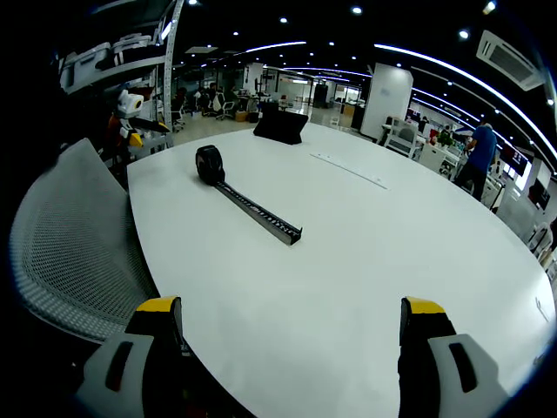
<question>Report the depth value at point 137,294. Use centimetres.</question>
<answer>I'd say 17.7 cm.</answer>
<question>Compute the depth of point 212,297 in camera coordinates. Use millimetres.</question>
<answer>It's roughly 207 mm from the lens.</answer>
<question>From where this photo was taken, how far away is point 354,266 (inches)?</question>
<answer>I'd say 10.6 in.</answer>
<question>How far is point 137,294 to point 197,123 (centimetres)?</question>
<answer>Estimated: 541.6 cm.</answer>
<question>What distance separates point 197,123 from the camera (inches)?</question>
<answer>Point 197,123 sits about 170.6 in away.</answer>
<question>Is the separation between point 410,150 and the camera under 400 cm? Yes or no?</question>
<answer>yes</answer>
